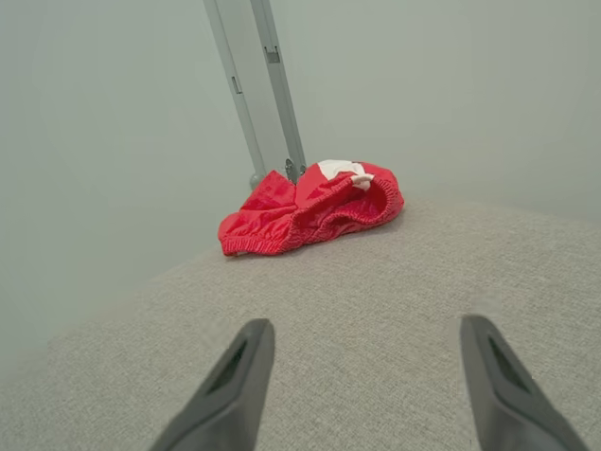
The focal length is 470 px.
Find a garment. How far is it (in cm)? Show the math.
Location: (335, 204)
Opposite edges: (220, 227), (395, 180)
Size in the image = sqrt((395 - 220)**2 + (227 - 180)**2) = 181 px
True size ~ 18.8 cm
Distance from the camera = focal length * true size / size in the image = 470 * 18.8 / 181 = 48.8 cm
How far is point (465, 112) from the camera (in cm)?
77.3
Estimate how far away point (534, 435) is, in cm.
7.4
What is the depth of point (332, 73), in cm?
94.5
